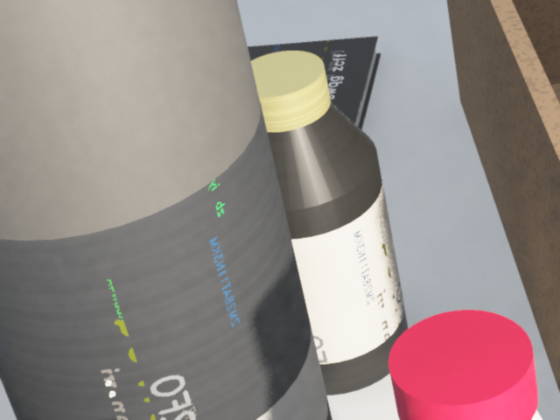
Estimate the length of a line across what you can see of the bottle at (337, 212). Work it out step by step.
Physical size ≈ 12.2 cm
Endpoints: (301, 51), (376, 382)
Size in pixels = √((376 - 301)² + (382 - 51)²) = 339 px
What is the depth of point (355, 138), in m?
0.46
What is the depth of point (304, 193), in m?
0.45
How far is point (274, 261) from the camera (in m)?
0.36
